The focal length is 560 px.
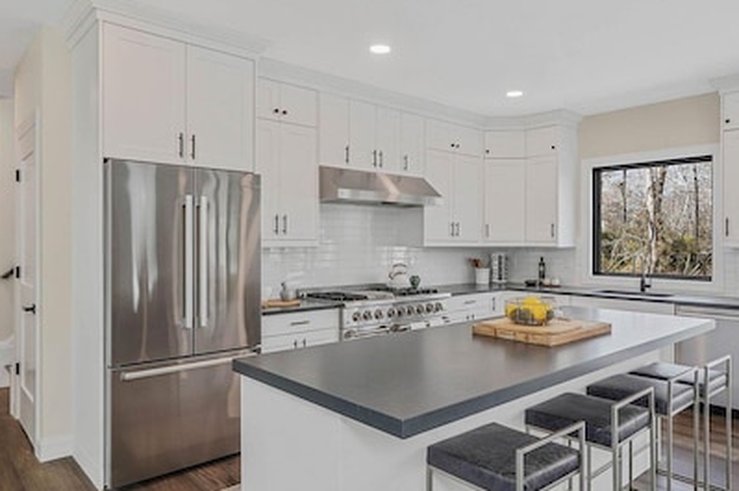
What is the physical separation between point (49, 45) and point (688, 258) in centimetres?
523

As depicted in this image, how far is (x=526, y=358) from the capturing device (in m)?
2.12

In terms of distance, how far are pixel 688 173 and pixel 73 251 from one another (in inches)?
197

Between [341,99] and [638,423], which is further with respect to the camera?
[341,99]

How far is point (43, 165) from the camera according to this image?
11.7 ft

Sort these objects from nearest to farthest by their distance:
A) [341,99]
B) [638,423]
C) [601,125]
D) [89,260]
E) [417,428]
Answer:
[417,428] → [638,423] → [89,260] → [341,99] → [601,125]

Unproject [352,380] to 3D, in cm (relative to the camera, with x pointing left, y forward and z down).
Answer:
(5, 183, 44)

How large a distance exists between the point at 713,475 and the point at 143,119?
386 centimetres

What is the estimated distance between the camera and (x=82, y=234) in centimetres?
343

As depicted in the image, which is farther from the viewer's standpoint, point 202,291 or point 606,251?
point 606,251

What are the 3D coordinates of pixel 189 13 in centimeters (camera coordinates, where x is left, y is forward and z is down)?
(102, 328, -132)

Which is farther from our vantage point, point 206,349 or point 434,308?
point 434,308

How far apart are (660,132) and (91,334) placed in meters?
4.87

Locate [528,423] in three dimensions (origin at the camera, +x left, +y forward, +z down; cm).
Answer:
(-68, 232, 75)

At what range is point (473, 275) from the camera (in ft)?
20.3

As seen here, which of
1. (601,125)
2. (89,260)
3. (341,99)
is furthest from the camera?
(601,125)

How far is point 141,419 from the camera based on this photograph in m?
3.20

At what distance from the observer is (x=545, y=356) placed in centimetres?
215

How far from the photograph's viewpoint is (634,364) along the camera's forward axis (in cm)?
310

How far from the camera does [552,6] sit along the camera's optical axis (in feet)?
10.0

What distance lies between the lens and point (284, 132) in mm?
4304

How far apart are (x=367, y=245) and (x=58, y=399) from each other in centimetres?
273

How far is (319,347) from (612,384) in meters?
1.41
